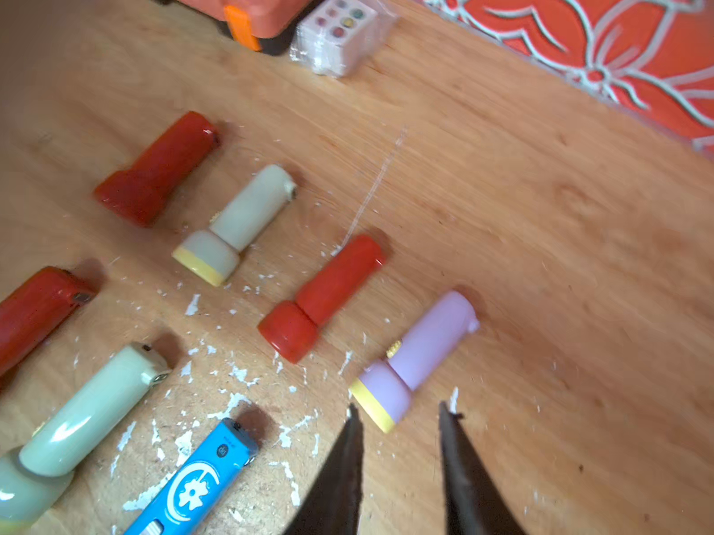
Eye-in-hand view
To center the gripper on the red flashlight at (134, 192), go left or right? Confirmed: left.
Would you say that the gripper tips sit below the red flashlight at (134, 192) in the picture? Yes.
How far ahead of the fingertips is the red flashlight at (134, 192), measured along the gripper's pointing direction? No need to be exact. Approximately 21 centimetres.
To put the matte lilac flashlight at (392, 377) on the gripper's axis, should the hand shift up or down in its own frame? You'd move down.
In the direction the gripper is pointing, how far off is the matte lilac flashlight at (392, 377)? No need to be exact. Around 11 centimetres to go.
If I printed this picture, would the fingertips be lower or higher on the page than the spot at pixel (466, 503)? The fingertips are higher in the picture.
